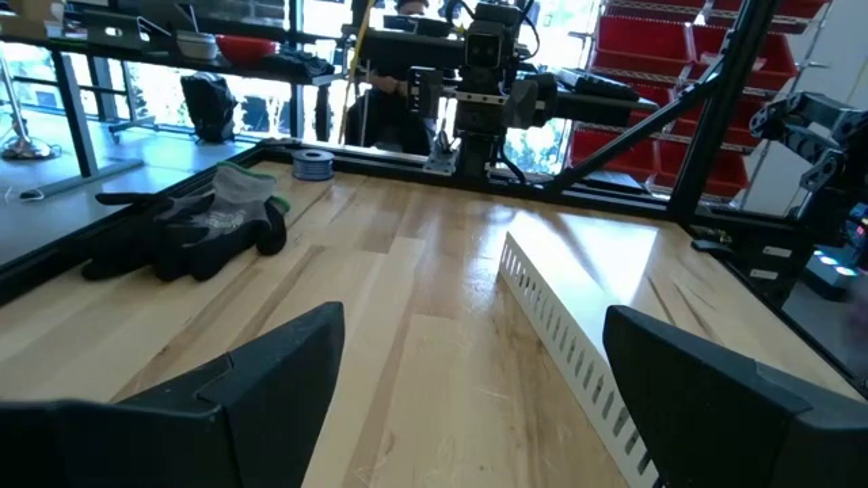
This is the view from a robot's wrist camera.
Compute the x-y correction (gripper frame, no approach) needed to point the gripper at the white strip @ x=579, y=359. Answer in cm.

right 9.8, down 14.0

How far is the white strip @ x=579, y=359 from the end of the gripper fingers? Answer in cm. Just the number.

25.6

